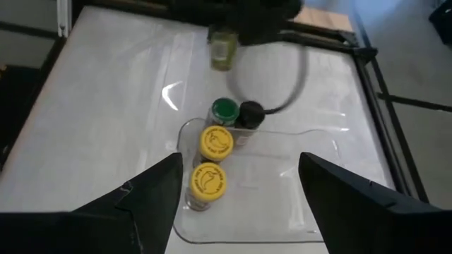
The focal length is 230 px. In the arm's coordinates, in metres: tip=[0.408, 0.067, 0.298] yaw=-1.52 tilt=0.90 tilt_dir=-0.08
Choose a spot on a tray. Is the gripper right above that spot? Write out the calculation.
Tray: pixel (261, 214)
Going straight down, the gripper lands at: (198, 234)
Error right in the picture: about 0.108 m
Error up in the picture: about 0.035 m
Picture right, in the arm's axes = (cos(yaw), sin(yaw)) = (cos(-1.52), sin(-1.52)) = (0.051, -0.999)
Picture up, in the arm's axes = (-sin(yaw), cos(yaw)) = (0.999, 0.051)
Move = error right * picture right + error up * picture up = 0.108 * (0.051, -0.999) + 0.035 * (0.999, 0.051) = (0.040, -0.106) m
New position = tip + move = (0.408, 0.067) + (0.040, -0.106) = (0.448, -0.039) m
Length of the move = sqrt(0.040^2 + (-0.106)^2) = 0.113 m
Lined up (within 0.02 m)? 0.113 >= 0.02, so no
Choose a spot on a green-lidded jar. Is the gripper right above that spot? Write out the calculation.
Green-lidded jar: pixel (223, 110)
Going straight down, the gripper lands at: (198, 234)
Error right in the picture: about 0.019 m
Error up in the picture: about 0.165 m
Picture right, in the arm's axes = (cos(yaw), sin(yaw)) = (cos(-1.52), sin(-1.52)) = (0.051, -0.999)
Picture up, in the arm's axes = (-sin(yaw), cos(yaw)) = (0.999, 0.051)
Move = error right * picture right + error up * picture up = 0.019 * (0.051, -0.999) + 0.165 * (0.999, 0.051) = (0.166, -0.011) m
New position = tip + move = (0.408, 0.067) + (0.166, -0.011) = (0.574, 0.056) m
Length of the move = sqrt(0.166^2 + (-0.011)^2) = 0.166 m
Lined up (within 0.02 m)? 0.166 >= 0.02, so no
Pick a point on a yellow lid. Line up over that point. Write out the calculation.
Yellow lid: pixel (207, 180)
Going straight down, the gripper lands at: (198, 234)
Error right in the picture: about 0.000 m
Error up in the picture: about 0.052 m
Picture right, in the arm's axes = (cos(yaw), sin(yaw)) = (cos(-1.52), sin(-1.52)) = (0.051, -0.999)
Picture up, in the arm's axes = (-sin(yaw), cos(yaw)) = (0.999, 0.051)
Move = error right * picture right + error up * picture up = 0.000 * (0.051, -0.999) + 0.052 * (0.999, 0.051) = (0.052, 0.003) m
New position = tip + move = (0.408, 0.067) + (0.052, 0.003) = (0.460, 0.070) m
Length of the move = sqrt(0.052^2 + 0.003^2) = 0.052 m
Already lined up (within 0.02 m)? 0.052 >= 0.02, so no
